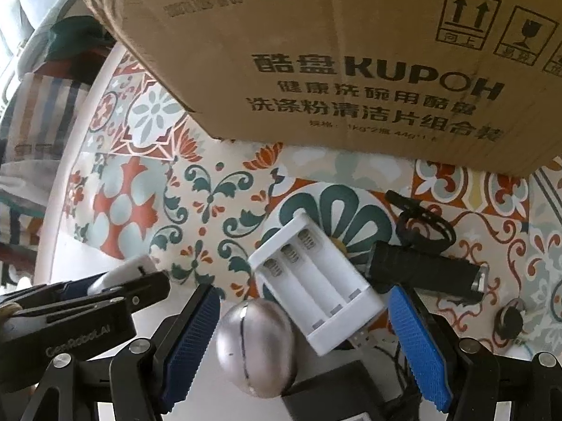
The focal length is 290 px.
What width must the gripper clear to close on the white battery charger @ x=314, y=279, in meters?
0.05
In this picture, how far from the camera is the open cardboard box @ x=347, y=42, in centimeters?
9
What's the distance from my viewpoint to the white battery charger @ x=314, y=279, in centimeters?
17
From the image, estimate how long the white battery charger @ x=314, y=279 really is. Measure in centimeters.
7
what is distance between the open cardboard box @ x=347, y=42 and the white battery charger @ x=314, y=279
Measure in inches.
5
